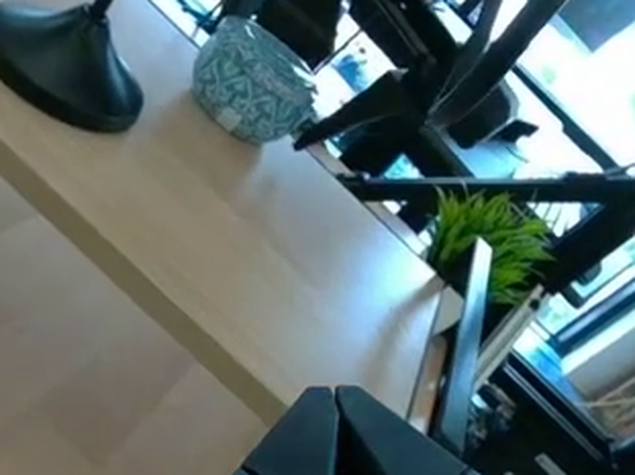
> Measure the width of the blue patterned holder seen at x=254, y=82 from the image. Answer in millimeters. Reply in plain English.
The true width of the blue patterned holder seen at x=254, y=82 is 61 mm.
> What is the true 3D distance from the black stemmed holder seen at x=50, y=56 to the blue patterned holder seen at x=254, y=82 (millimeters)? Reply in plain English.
As the crow flies, the black stemmed holder seen at x=50, y=56 to the blue patterned holder seen at x=254, y=82 is 111 mm.
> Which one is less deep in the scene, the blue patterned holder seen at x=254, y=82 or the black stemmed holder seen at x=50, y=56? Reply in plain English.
Between the blue patterned holder seen at x=254, y=82 and the black stemmed holder seen at x=50, y=56, the one closer to the camera is the black stemmed holder.
